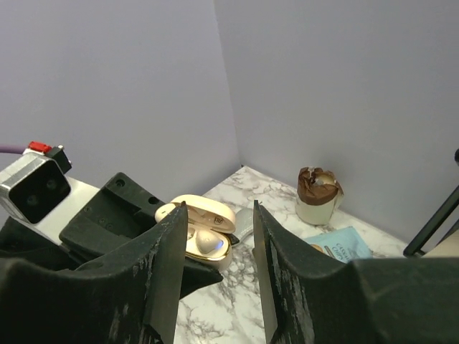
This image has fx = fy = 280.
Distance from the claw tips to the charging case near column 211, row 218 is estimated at 2 inches.
